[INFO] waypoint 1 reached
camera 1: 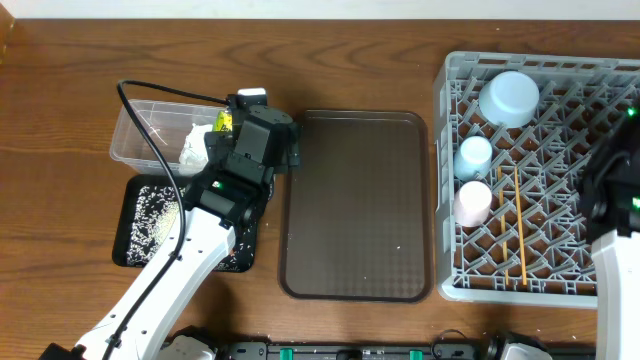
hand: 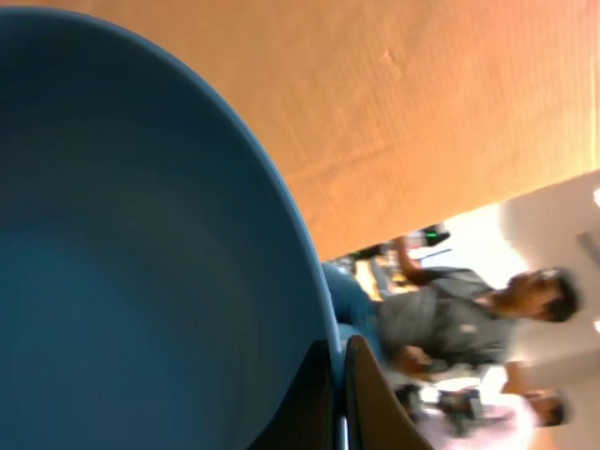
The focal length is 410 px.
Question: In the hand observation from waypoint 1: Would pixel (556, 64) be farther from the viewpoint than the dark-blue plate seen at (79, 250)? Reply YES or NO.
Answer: YES

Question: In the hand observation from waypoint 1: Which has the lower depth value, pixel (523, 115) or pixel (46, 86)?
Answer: Between pixel (523, 115) and pixel (46, 86), the one that comes first in depth is pixel (46, 86).

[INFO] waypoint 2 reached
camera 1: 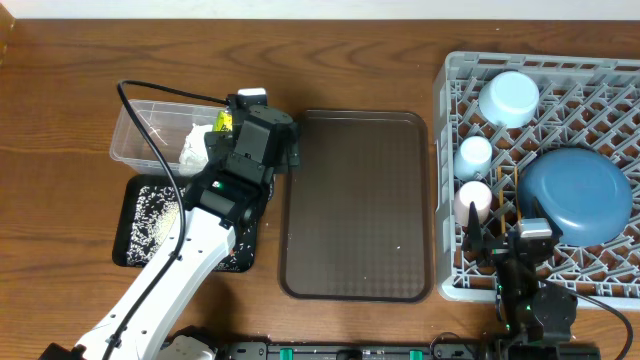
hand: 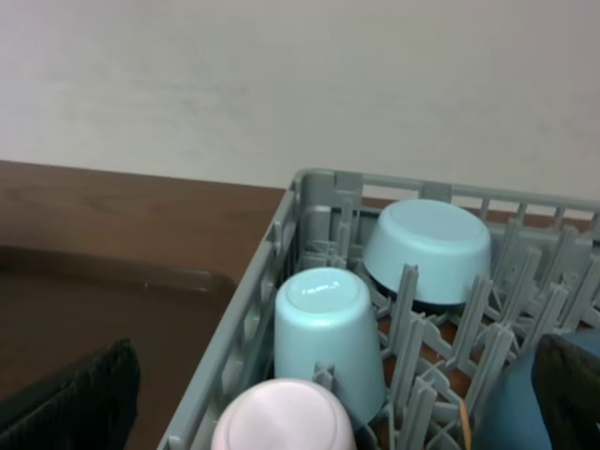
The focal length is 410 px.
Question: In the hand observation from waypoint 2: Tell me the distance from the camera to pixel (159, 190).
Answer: Measured from the camera, pixel (159, 190) is 60.8 cm away.

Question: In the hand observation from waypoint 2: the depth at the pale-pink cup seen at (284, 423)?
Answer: From where the picture was taken, the pale-pink cup seen at (284, 423) is about 16.7 cm away.

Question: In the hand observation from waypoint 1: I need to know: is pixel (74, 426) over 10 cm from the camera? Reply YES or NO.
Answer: YES

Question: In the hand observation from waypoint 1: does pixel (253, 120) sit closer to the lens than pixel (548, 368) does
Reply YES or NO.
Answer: YES

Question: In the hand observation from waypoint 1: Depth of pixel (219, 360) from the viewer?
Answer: As far as I can tell, pixel (219, 360) is 15.1 cm from the camera.

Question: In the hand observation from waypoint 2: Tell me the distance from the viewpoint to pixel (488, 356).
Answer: The depth of pixel (488, 356) is 24.8 cm.

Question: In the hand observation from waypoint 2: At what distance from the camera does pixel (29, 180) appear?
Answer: Along the camera's viewing axis, pixel (29, 180) is 60.9 cm out.

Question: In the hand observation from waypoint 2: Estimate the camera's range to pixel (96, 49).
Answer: Pixel (96, 49) sits 58.0 cm from the camera.

